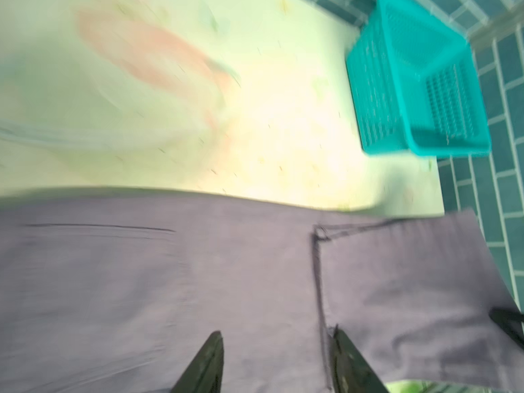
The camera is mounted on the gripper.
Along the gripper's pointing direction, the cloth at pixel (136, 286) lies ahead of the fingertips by 11.0 centimetres.
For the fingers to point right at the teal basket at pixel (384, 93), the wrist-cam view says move up.
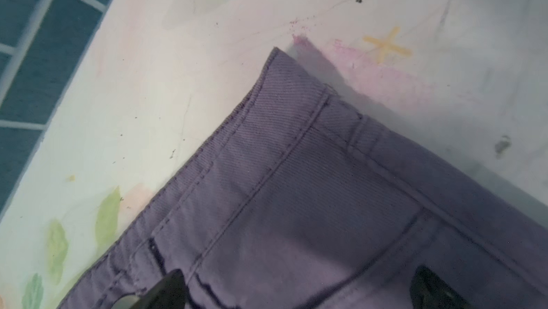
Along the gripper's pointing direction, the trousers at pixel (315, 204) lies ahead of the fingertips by 2.7 centimetres.
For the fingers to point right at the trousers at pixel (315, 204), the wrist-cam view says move up.
